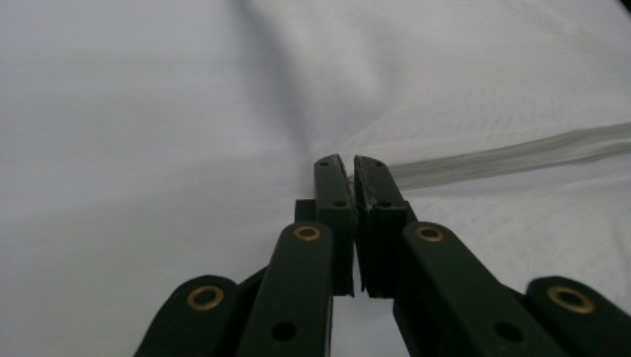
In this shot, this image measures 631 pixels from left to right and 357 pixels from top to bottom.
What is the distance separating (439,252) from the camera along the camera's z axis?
6.6 cm

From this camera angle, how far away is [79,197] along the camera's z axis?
0.118 meters

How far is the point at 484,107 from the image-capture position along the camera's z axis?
22.6 cm

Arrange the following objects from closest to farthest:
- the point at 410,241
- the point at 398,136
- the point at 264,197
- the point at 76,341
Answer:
the point at 410,241, the point at 76,341, the point at 264,197, the point at 398,136

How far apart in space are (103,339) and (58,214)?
0.152 ft

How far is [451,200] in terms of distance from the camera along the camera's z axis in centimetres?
17.4

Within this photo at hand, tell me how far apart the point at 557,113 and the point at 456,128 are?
132 millimetres

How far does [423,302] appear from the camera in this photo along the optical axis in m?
0.066

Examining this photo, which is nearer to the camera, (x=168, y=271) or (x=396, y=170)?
(x=168, y=271)

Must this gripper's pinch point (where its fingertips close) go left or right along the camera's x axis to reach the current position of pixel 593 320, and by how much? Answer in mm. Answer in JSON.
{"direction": "right", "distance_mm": 34}

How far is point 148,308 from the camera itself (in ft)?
0.368

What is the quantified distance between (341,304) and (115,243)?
0.088m

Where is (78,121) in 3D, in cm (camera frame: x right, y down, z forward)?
(-9.5, -2.3, 12.8)

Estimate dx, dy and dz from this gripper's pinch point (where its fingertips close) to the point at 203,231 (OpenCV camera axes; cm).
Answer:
(-5.6, 1.5, 1.8)

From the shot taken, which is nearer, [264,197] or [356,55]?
[264,197]

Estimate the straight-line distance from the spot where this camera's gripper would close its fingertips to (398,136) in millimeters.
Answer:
80

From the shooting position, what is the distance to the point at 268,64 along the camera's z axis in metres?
0.175

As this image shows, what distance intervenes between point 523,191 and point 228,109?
17.9 centimetres

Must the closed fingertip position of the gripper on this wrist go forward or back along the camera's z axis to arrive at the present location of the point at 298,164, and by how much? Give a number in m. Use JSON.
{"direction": "forward", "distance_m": 0.044}

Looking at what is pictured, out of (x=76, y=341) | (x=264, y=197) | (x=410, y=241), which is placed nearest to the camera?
(x=410, y=241)

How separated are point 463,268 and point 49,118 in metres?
0.151

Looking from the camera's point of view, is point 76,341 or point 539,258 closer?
point 76,341

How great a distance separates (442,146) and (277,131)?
0.311ft

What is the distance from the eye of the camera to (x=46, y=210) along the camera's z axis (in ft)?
0.369

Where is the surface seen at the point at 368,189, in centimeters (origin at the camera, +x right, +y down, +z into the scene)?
(1.5, 0.3, 8.8)

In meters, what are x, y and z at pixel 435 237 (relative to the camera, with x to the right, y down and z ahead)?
(0.027, 0.013, 0.072)

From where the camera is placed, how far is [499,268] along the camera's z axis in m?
0.167
